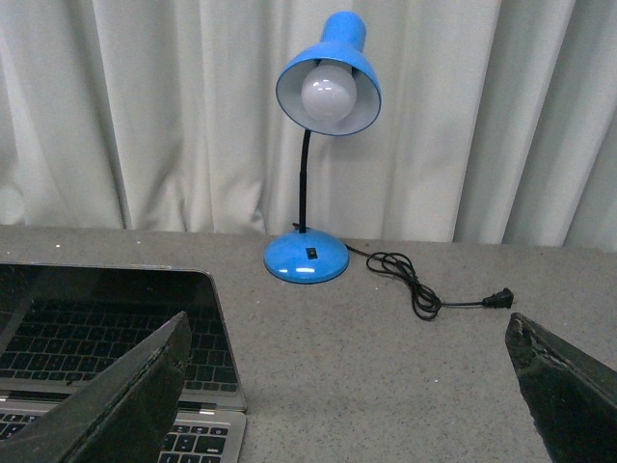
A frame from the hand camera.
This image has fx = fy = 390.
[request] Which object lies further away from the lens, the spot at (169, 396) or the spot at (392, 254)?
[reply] the spot at (392, 254)
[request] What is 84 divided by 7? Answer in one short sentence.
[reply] 84 divided by 7 is 12.
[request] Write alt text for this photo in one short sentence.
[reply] A blue desk lamp and a laptop sit on a grey surface in front of a pale curtain.
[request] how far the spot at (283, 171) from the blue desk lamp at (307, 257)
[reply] 15.6 centimetres
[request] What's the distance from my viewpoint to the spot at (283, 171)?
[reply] 64.9 centimetres
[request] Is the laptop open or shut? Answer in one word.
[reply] Open
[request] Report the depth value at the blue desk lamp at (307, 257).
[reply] 59.9 centimetres
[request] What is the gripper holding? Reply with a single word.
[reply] Nothing
